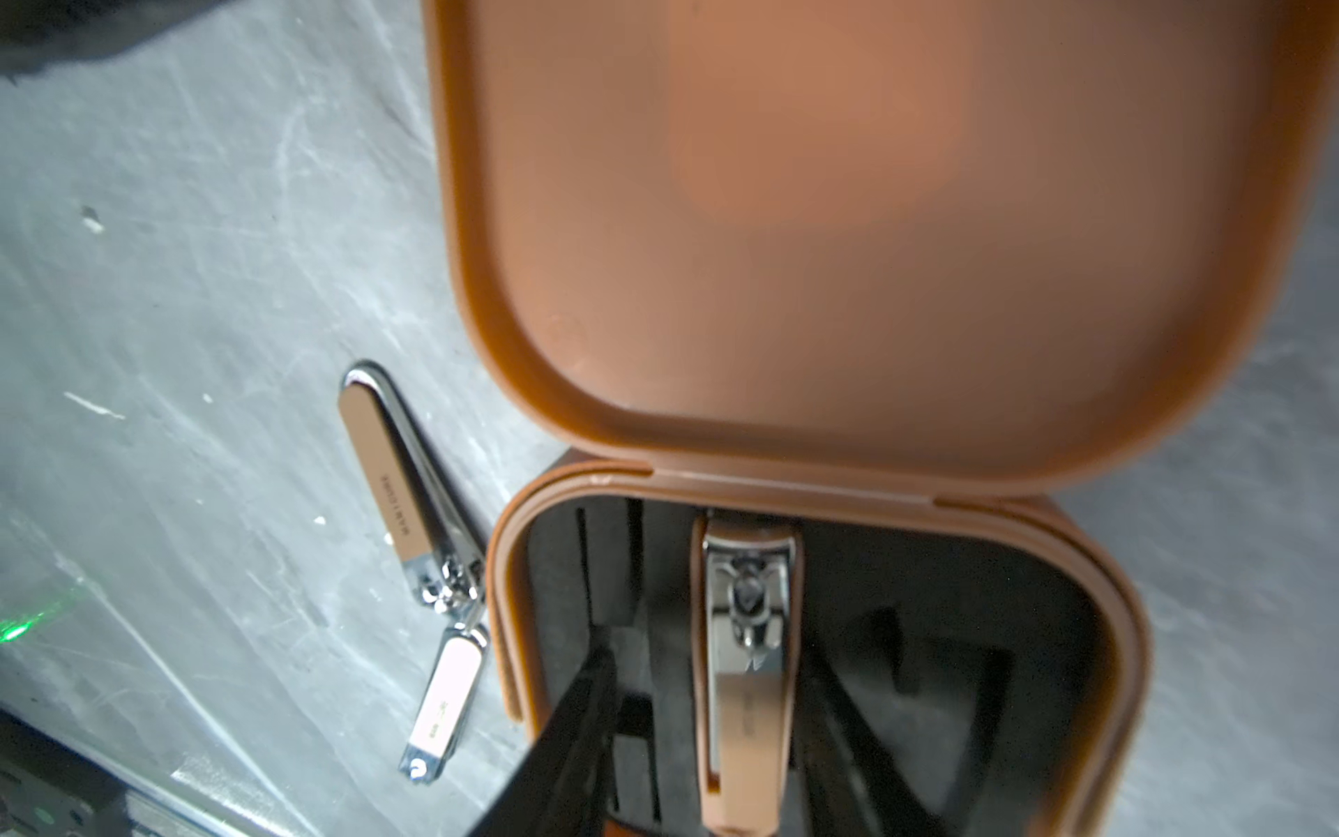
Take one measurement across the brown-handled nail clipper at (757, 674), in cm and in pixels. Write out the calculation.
Physical size ≈ 1.9 cm
Edge pixels: (694, 673), (795, 676)
Apparent size = sqrt((795 - 694)^2 + (676 - 673)^2) = 101 px
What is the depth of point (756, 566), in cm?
7.8
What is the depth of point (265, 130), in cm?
8.9
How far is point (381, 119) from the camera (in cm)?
8.4
